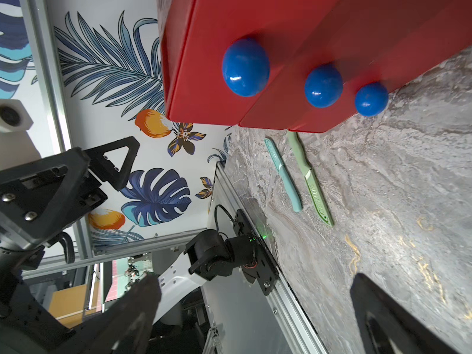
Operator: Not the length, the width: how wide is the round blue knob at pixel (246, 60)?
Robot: Somewhere near 2.9 centimeters.
